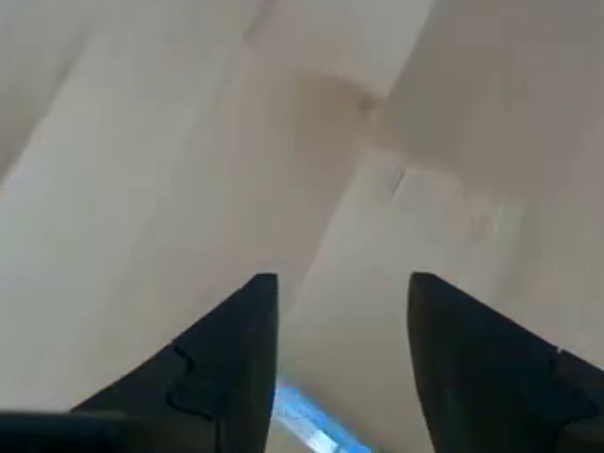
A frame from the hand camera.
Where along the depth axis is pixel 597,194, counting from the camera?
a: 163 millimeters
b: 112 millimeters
a

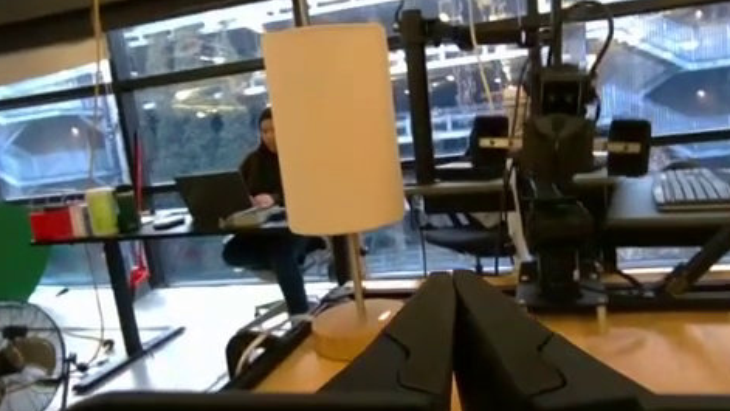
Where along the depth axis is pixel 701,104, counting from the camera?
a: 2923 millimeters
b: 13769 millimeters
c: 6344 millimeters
a

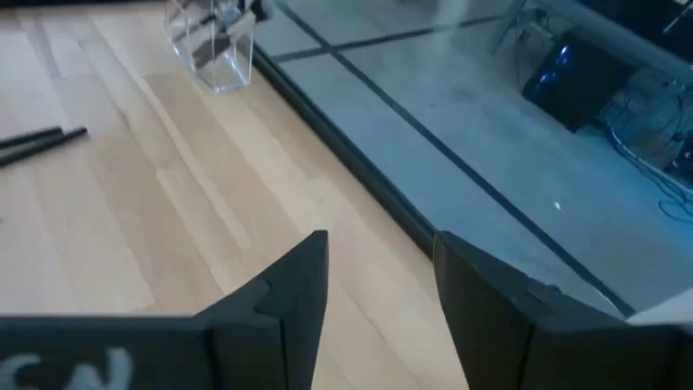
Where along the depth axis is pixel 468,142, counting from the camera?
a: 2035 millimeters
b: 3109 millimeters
a

